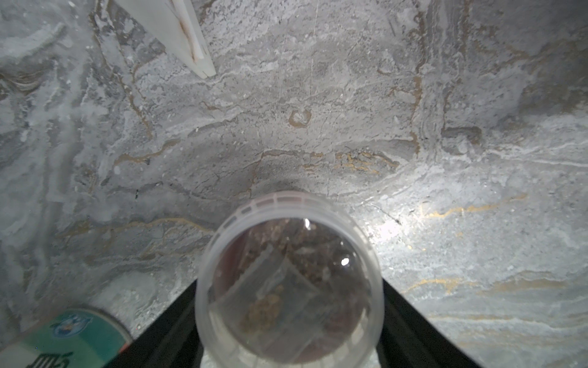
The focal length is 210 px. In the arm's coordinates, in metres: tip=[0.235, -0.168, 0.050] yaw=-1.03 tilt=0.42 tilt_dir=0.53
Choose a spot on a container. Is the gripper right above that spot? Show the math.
Container: pixel (80, 339)
Where the gripper would land: (289, 249)
Offset right in the picture ≈ -0.124 m
Offset up in the picture ≈ -0.043 m
Picture right, in the arm's axes = (cos(yaw), sin(yaw)) = (cos(-1.03), sin(-1.03)) = (0.515, -0.857)
Picture up, in the arm's axes = (-sin(yaw), cos(yaw)) = (0.857, 0.515)
Move = offset right * picture right + offset up * picture up = -0.124 * (0.515, -0.857) + (-0.043) * (0.857, 0.515) = (-0.101, 0.084) m
New position = tip + move = (0.235, -0.168) + (-0.101, 0.084) = (0.134, -0.084) m
Length of the move = sqrt((-0.101)^2 + 0.084^2) = 0.131 m
Lined up (within 0.02 m)? 0.131 >= 0.02, so no
